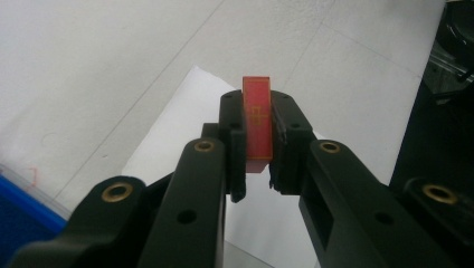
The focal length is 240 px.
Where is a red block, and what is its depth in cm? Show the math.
Pixel: (257, 104)
Edges: (256, 77), (259, 172)
Size in pixels = sqrt((259 - 256)**2 + (172 - 77)**2) = 95 px
Actual size ~ 4.3 cm
Depth = focal length * actual size / size in pixels = 240 * 4.3 / 95 = 10.9 cm
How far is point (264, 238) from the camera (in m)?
0.161
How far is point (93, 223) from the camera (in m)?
0.053
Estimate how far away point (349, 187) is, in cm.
6.2
